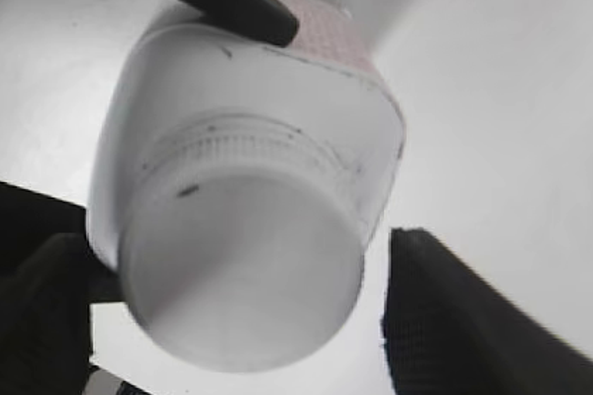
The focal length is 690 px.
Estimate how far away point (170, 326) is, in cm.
10.9
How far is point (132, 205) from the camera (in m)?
0.11
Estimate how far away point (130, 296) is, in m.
0.11
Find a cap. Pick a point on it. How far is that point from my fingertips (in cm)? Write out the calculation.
Where the fingertips would meet: pixel (239, 284), depth ≈ 12.1 cm
Cap: pixel (240, 265), depth ≈ 10.5 cm
Ahead = object depth − fingertip depth = 10.5 − 12.1 = -1.6 cm
Right of the fingertips ≈ 0.0 cm
Down from the fingertips ≈ -0.6 cm
Straight-line distance = √(ahead² + right² + down²) = √((-1.6)² + 0.0² + (-0.6)²) = 1.7 cm
